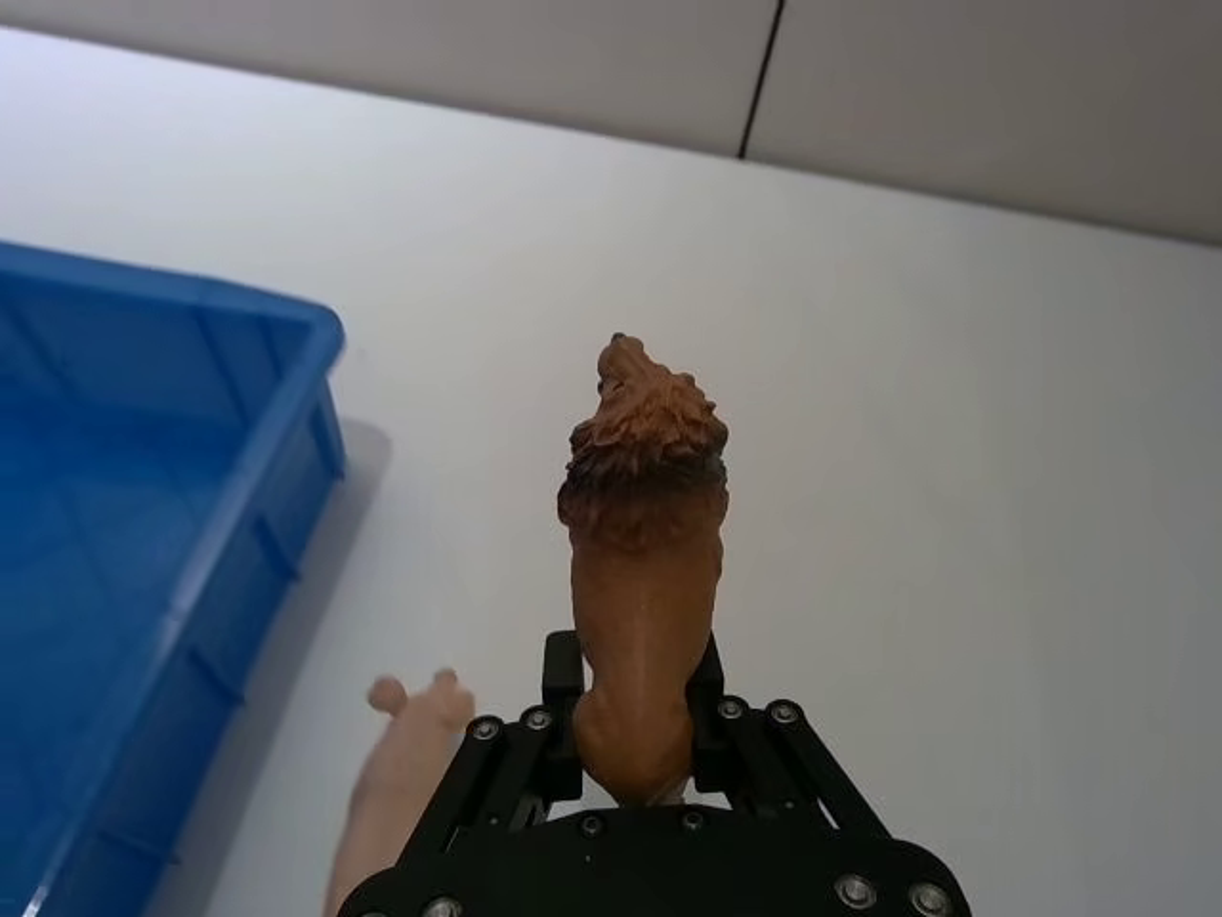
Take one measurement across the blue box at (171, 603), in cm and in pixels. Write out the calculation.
True size ≈ 18.9 cm
Edge pixels: (171, 274), (171, 858)
Size in the image = 858 - 274 = 584 px
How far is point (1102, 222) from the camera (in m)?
0.46
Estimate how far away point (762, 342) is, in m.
0.38
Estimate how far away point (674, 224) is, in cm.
42.5
